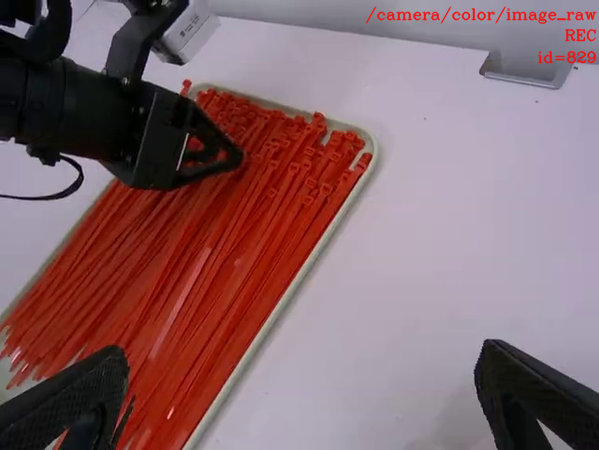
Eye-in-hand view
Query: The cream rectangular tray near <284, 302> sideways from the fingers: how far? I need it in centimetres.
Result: 1.4 centimetres left
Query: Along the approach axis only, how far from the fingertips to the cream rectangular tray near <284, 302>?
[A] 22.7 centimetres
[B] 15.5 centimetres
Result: B
